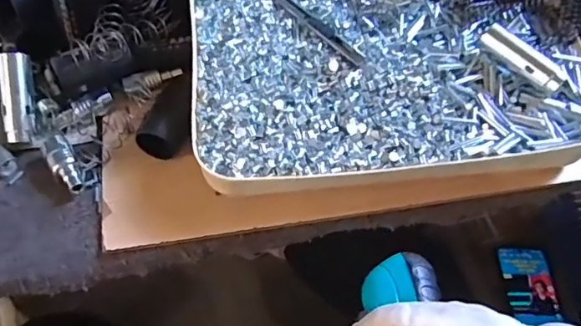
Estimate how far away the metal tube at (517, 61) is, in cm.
39.4
